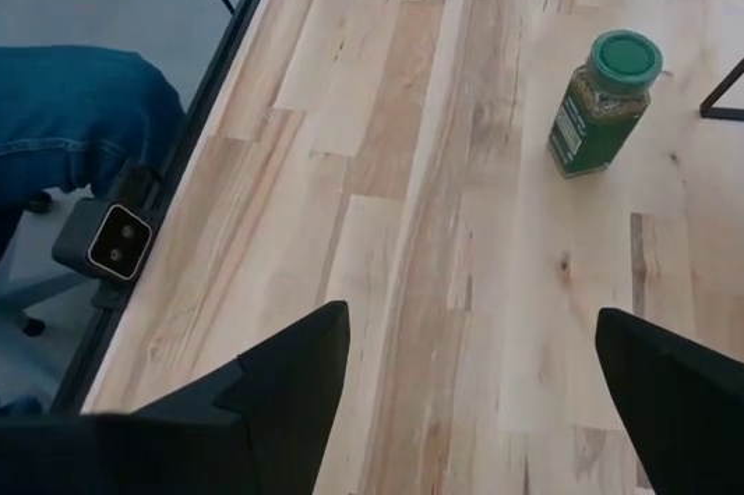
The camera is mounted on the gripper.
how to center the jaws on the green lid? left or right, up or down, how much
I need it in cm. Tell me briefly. 10.8 cm right and 6.5 cm up.
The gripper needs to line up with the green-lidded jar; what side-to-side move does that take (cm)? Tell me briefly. Just about 10.2 cm right.
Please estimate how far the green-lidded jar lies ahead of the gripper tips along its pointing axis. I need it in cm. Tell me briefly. Estimated 21.6 cm.
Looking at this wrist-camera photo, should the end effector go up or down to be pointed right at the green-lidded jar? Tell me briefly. Up, in its own frame.
